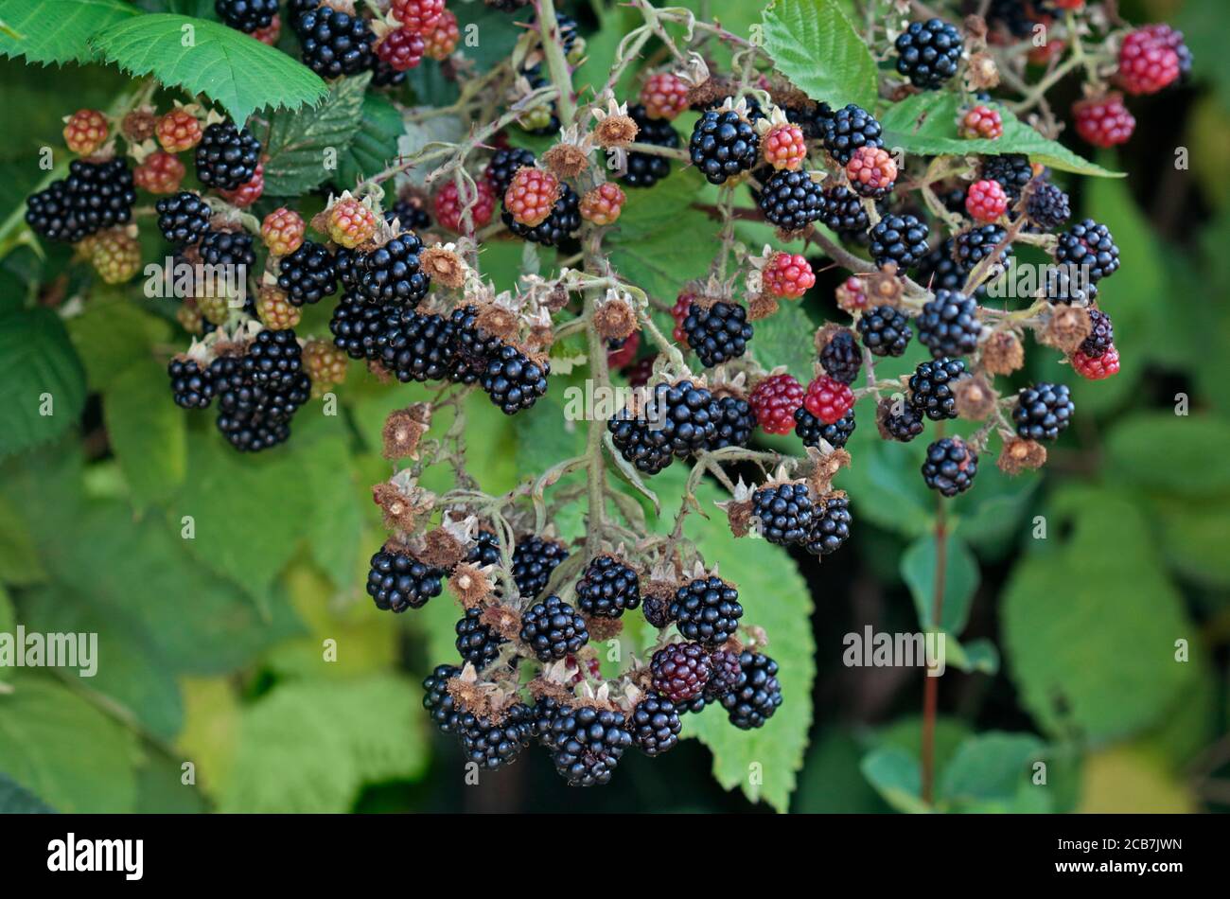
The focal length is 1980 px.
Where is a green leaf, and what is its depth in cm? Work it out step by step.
Location: (941, 135)
Opposite edges: (882, 115), (1120, 175)
Size in the image = sqrt((1120 - 882)**2 + (175 - 115)**2) = 245 px
Physical size ~ 6.7 cm
Depth = focal length * physical size / size in the image = 1980 * 6.7 / 245 = 54.1 cm
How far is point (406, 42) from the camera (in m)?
0.545
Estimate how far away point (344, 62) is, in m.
0.544
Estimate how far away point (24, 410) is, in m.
0.599
